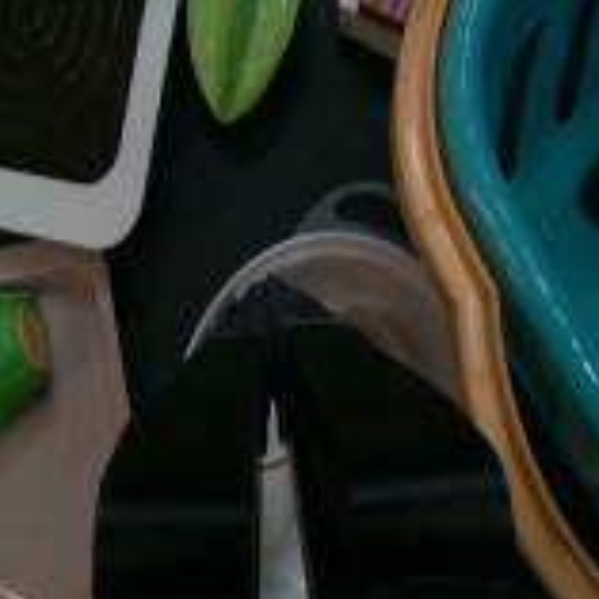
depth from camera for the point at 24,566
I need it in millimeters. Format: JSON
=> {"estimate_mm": 247}
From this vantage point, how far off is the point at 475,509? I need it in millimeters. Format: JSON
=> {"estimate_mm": 75}
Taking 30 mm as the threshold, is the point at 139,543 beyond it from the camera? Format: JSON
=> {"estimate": true}
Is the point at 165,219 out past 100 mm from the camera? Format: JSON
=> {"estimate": true}
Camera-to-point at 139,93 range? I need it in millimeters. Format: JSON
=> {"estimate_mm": 236}
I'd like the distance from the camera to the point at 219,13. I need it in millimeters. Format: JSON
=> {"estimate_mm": 235}
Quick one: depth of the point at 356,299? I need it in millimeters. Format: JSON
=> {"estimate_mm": 233}
